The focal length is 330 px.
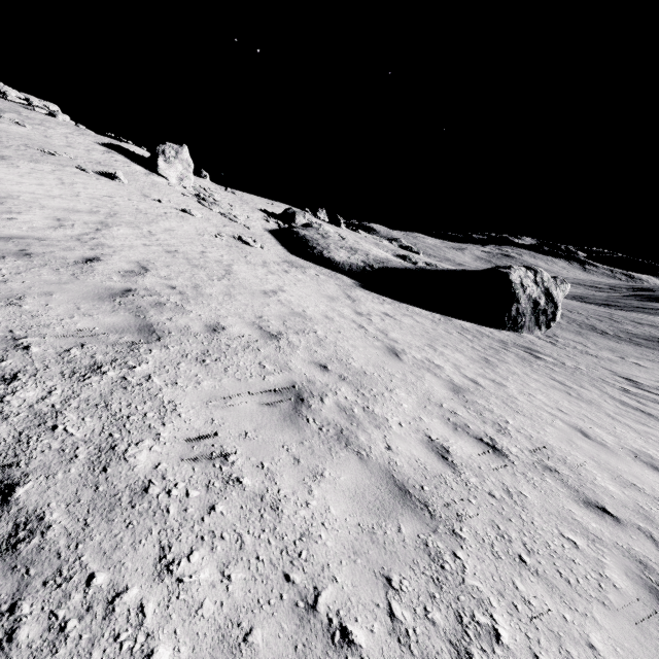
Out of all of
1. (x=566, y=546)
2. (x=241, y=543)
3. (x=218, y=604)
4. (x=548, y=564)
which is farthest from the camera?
(x=566, y=546)

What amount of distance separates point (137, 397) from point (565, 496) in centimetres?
511

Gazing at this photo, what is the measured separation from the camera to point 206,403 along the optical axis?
368 cm

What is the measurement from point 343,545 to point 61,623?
1680mm

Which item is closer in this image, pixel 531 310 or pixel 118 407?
pixel 118 407

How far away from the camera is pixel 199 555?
2105mm

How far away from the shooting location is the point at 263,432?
137 inches

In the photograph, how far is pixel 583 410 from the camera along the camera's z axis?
823cm

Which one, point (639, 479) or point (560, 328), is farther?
point (560, 328)

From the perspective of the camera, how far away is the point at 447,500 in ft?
10.9

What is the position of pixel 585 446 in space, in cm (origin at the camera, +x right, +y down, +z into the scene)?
(445, 203, 573)

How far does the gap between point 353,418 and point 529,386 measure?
701cm

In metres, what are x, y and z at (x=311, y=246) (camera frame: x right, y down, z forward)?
(-1.42, -6.51, 25.89)

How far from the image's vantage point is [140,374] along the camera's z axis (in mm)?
3814

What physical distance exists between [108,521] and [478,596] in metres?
2.64

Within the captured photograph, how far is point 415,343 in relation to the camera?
32.7 feet

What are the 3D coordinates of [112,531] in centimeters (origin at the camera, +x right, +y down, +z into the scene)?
(-137, 128, 208)

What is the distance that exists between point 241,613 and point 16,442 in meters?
2.09

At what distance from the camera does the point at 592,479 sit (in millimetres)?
4664

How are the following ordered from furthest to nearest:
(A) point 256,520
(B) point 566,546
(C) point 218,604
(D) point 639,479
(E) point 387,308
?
(E) point 387,308
(D) point 639,479
(B) point 566,546
(A) point 256,520
(C) point 218,604

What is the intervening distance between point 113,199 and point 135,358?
15270 mm

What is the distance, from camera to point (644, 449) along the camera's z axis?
6.62 meters
